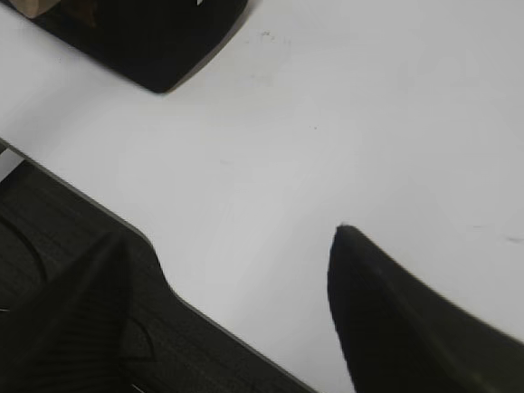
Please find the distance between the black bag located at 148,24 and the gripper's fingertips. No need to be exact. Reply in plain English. About 11 inches straight-line.
